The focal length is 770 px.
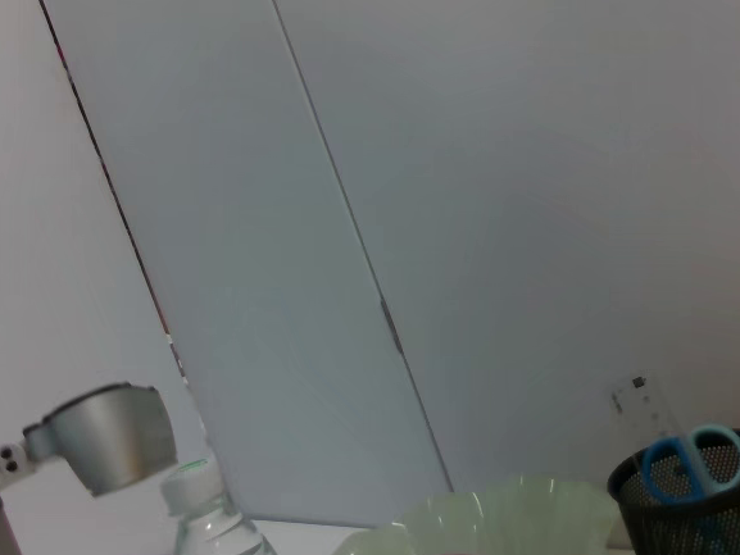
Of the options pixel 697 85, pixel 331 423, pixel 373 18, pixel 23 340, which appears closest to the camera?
pixel 697 85

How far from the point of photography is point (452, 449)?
0.644 m

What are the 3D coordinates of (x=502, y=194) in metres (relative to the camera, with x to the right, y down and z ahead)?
(0.090, -0.057, 0.526)

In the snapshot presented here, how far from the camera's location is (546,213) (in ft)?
1.658

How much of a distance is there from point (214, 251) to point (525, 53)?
1.457 ft

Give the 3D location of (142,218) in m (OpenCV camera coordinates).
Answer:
(-0.267, -0.070, 0.917)

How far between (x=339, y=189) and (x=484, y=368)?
190mm

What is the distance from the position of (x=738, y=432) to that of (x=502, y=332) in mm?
195

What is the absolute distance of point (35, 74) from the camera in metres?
0.915

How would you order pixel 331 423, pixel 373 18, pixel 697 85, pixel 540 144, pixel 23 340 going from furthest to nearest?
pixel 23 340
pixel 331 423
pixel 373 18
pixel 540 144
pixel 697 85

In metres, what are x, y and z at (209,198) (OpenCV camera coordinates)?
(-0.164, -0.082, 0.797)

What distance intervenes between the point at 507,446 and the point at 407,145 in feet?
0.793

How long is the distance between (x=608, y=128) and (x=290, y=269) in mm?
358

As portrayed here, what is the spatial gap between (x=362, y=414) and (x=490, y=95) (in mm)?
336

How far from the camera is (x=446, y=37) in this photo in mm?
520

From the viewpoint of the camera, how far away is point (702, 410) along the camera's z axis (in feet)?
1.544

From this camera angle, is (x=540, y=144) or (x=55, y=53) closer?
(x=540, y=144)

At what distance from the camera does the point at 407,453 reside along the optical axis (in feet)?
2.260

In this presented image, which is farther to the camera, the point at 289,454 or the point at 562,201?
the point at 289,454

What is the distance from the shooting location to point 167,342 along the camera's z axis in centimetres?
95.6

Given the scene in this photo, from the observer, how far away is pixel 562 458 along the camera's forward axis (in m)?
0.561

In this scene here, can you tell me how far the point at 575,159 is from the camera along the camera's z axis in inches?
18.87

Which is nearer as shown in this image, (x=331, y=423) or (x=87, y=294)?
(x=331, y=423)
